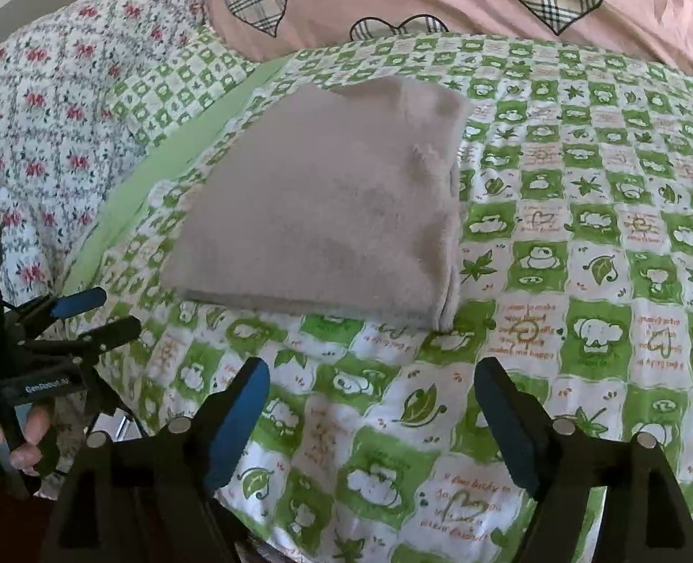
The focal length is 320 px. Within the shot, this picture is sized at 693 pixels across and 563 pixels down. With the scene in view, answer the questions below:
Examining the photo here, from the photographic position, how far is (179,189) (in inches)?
16.10

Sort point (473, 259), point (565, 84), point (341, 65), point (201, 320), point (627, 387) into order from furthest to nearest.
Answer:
point (341, 65) → point (565, 84) → point (201, 320) → point (473, 259) → point (627, 387)

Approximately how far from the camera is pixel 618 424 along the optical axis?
0.313ft

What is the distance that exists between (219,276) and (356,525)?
0.187 metres

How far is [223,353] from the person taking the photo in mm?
216

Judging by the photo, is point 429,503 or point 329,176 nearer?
point 429,503

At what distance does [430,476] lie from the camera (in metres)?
0.120

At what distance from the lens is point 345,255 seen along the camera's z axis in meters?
0.188

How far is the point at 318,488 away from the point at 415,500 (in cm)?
6.1

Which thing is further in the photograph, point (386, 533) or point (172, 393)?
point (172, 393)

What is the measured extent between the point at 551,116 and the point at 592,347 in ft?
0.948

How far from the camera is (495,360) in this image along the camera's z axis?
0.099 meters

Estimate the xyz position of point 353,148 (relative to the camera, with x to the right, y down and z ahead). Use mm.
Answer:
(4, -105, 239)

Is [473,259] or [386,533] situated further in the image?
[473,259]

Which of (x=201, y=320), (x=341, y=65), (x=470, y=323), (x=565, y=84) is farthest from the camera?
(x=341, y=65)

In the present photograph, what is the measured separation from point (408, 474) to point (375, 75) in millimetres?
506

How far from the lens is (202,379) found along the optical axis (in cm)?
21.1

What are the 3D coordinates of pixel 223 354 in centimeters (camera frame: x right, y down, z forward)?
(-8.8, 5.2, 21.5)

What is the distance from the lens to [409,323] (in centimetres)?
18.5

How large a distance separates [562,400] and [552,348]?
0.029m

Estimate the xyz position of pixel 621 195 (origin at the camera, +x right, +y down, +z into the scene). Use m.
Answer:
(0.210, -0.067, 0.175)

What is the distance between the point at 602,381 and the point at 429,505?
9.9 cm

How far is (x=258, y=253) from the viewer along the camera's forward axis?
213 millimetres
